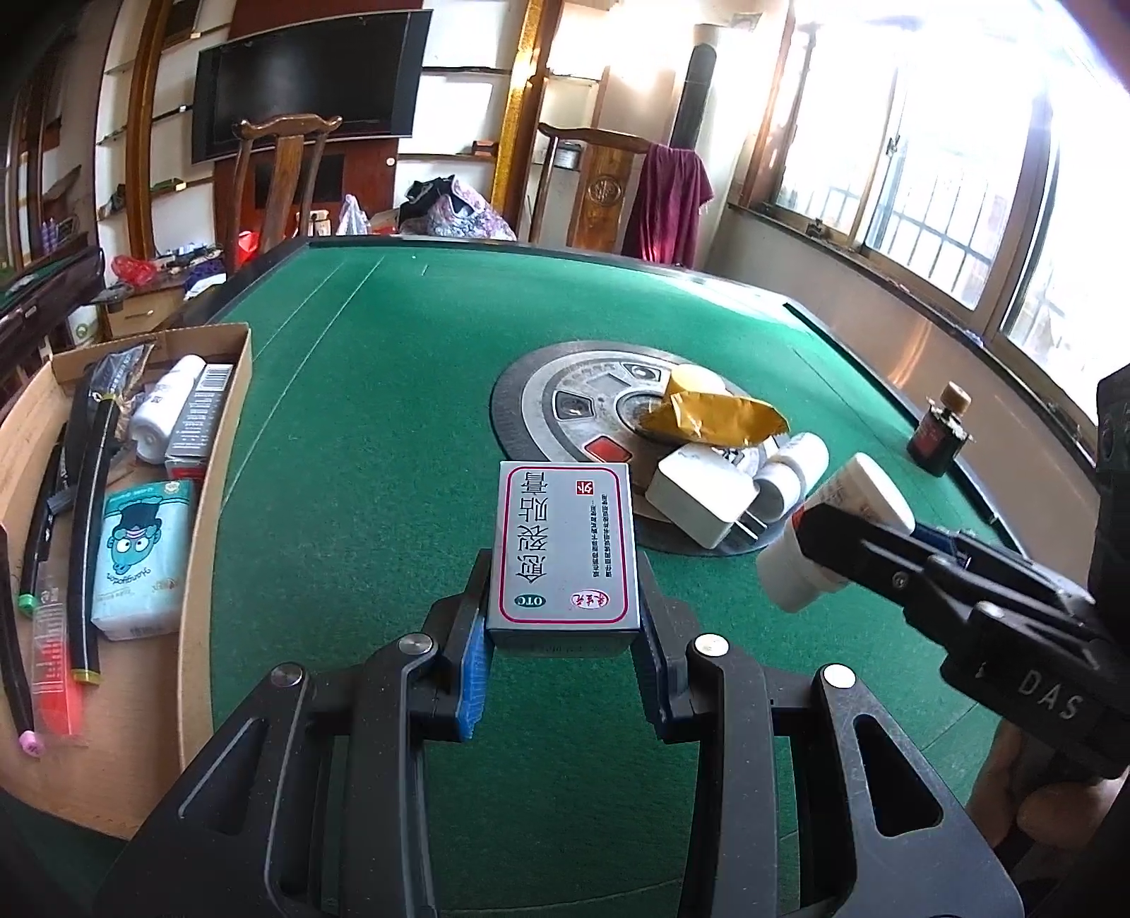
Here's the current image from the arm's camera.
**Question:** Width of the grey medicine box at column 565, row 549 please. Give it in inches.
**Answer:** 1.3 in

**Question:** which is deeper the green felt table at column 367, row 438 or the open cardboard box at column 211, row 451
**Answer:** the green felt table

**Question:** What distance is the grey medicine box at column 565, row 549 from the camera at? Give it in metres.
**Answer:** 0.098 m

